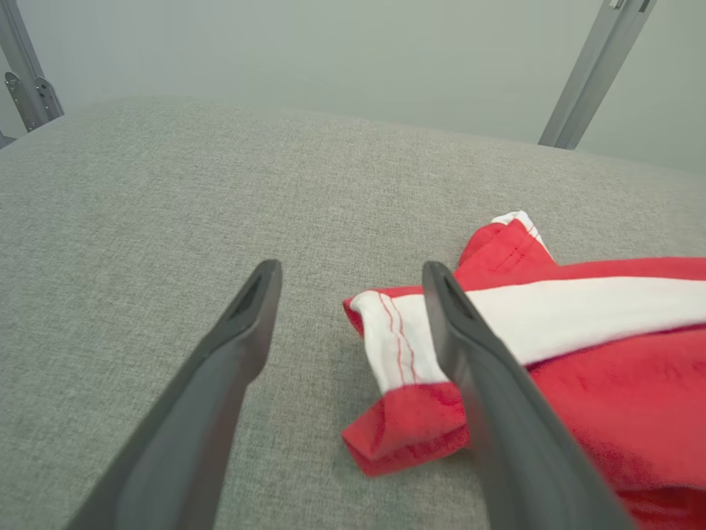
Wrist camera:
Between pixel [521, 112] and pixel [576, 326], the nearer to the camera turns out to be pixel [576, 326].
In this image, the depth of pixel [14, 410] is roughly 131 millimetres.
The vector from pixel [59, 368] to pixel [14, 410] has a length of 21 millimetres.
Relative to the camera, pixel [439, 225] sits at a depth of 231 millimetres.
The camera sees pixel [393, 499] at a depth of 128 millimetres.
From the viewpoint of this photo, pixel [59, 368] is 144 millimetres away.
